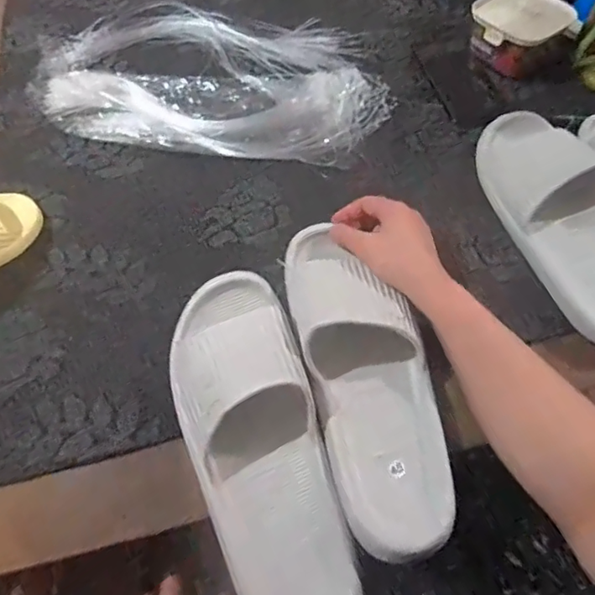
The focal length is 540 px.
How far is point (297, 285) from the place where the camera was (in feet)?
1.736

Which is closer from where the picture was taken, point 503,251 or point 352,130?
point 503,251

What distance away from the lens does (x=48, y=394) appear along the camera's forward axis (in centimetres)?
51.7

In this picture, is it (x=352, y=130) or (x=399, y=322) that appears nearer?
(x=399, y=322)

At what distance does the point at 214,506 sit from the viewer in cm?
45.4

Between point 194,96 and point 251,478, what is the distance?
46.2cm

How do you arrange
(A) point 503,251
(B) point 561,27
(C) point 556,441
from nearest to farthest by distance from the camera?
(C) point 556,441
(A) point 503,251
(B) point 561,27

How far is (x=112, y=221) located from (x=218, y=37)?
0.321m

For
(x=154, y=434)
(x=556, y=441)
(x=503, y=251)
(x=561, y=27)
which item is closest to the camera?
(x=556, y=441)

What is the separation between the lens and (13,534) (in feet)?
1.776

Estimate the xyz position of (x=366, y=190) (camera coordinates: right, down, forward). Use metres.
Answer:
(0.079, -0.125, 0.602)

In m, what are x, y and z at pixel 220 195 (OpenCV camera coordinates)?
(-0.088, -0.121, 0.609)

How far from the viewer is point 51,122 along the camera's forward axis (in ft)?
2.177

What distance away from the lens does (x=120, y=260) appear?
0.577 metres

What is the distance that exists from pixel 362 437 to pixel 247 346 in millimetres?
120

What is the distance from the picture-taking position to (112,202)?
0.611m

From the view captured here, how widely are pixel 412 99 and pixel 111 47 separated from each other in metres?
0.430

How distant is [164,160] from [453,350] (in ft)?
1.284

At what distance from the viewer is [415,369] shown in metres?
0.485

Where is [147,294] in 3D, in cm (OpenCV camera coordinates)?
(-15.3, -0.7, 56.0)

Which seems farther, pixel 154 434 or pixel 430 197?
pixel 430 197

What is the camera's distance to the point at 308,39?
71.9 centimetres

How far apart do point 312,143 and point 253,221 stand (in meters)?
0.127
